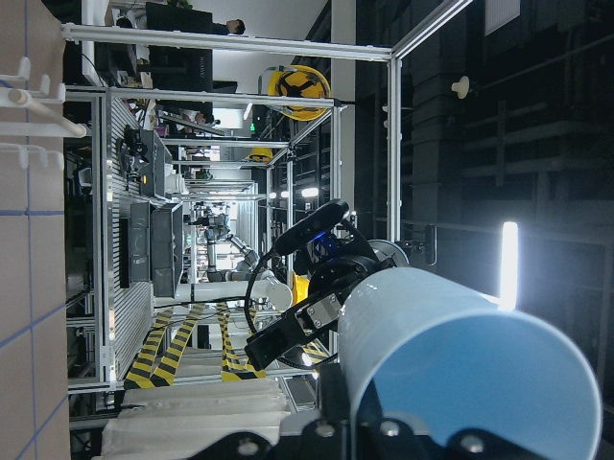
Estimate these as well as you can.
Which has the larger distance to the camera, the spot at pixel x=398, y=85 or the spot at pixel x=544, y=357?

the spot at pixel x=398, y=85

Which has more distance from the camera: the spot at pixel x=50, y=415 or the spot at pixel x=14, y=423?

the spot at pixel x=50, y=415

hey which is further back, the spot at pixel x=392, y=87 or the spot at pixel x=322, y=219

the spot at pixel x=392, y=87

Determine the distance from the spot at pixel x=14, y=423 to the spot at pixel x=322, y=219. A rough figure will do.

about 767 mm

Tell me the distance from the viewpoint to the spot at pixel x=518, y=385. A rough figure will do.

about 182 mm

